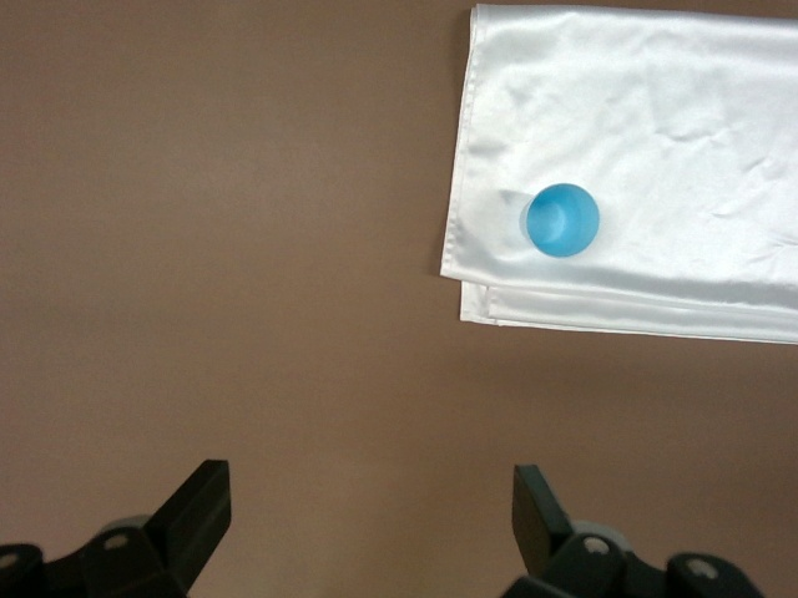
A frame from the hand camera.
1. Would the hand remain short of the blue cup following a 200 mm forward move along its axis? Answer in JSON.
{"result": true}
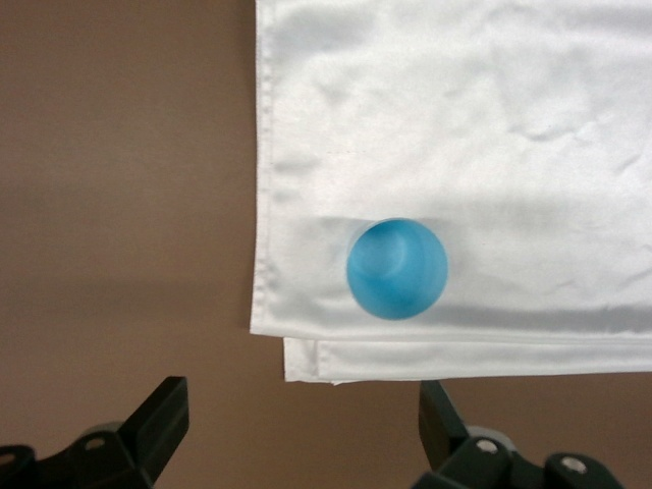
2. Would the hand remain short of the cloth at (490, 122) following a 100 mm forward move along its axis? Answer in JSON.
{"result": true}
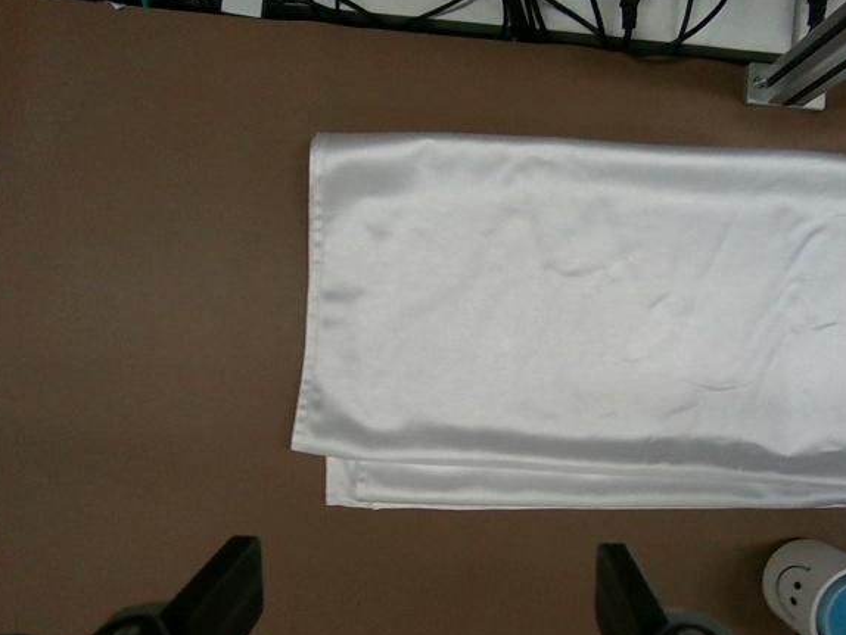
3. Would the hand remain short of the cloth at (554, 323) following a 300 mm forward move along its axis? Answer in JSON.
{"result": true}
